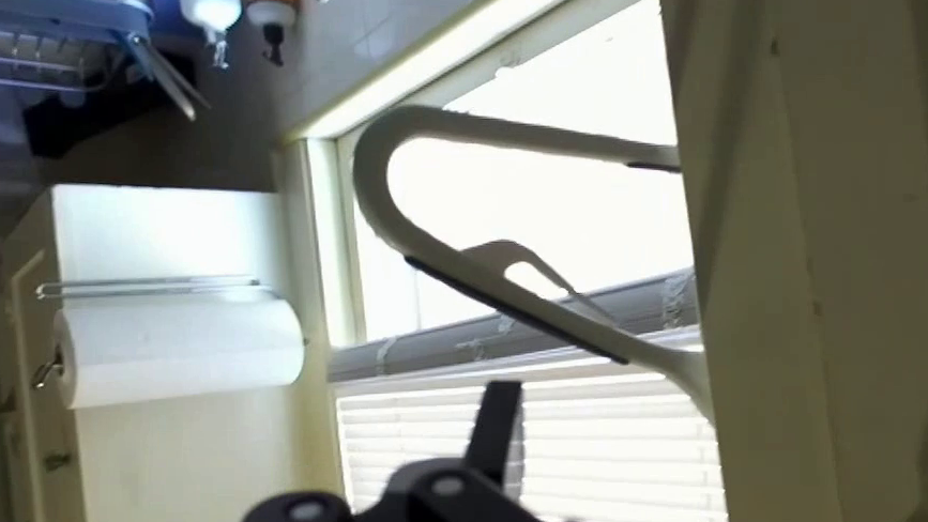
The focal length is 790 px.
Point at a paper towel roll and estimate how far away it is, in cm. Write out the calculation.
Position in the image: (155, 350)
Opposite edges: (175, 303), (184, 395)
Span in the image = sqrt((184 - 175)^2 + (395 - 303)^2) = 92 px
Physical span: about 13.0 cm
Depth = focal length * physical span / span in the image = 790 * 13.0 / 92 = 111.6 cm
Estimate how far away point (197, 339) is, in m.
1.086
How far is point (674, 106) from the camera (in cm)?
26.6
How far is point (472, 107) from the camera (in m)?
1.012
